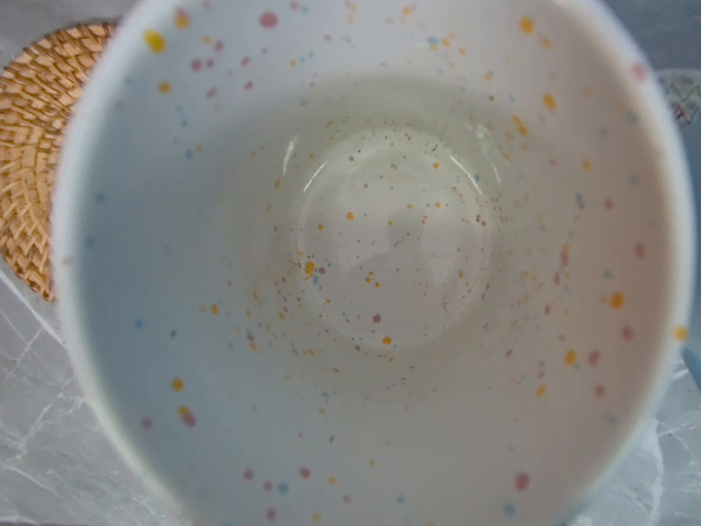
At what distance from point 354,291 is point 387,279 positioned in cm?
1.2

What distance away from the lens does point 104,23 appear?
15.8 cm

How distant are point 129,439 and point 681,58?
202 mm

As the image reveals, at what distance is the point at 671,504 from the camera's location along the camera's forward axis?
0.14 meters

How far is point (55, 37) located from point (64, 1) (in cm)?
1.7

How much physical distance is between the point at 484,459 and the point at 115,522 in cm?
18.3

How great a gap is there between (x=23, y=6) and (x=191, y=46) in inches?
6.62

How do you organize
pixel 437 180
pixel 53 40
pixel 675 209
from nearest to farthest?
1. pixel 675 209
2. pixel 437 180
3. pixel 53 40

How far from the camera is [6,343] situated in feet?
0.59

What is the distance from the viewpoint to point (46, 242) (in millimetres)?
167

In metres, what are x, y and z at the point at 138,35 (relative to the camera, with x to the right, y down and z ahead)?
(-0.027, -0.028, 0.052)

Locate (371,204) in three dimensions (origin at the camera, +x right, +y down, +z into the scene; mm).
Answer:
(8, -19, 128)

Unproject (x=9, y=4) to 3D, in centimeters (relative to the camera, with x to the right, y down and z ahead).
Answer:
(-13.6, -9.9, 16.7)

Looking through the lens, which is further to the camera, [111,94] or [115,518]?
[115,518]

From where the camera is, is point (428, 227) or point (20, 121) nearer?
point (428, 227)

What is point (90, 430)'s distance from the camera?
0.18m

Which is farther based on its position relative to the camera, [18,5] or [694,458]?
[18,5]

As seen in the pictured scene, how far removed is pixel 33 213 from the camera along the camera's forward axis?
16.7cm

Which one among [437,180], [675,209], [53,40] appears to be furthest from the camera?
[53,40]

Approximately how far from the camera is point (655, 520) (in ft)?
0.48

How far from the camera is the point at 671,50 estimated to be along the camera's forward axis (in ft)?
0.42

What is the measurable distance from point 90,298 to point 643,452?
19.3 centimetres

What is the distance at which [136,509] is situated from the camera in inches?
6.98
